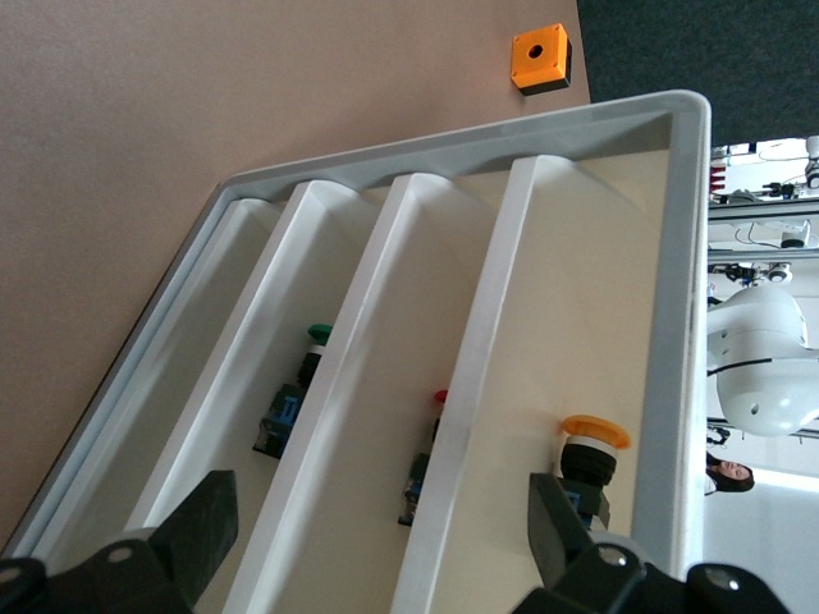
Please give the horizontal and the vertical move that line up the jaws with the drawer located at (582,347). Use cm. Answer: 10.1 cm to the right, then 3.5 cm up
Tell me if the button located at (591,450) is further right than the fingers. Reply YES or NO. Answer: YES
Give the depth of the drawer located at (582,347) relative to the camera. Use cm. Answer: 26.5 cm
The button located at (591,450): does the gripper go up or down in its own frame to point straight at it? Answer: down
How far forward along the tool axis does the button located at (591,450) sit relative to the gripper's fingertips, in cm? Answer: 10.5 cm
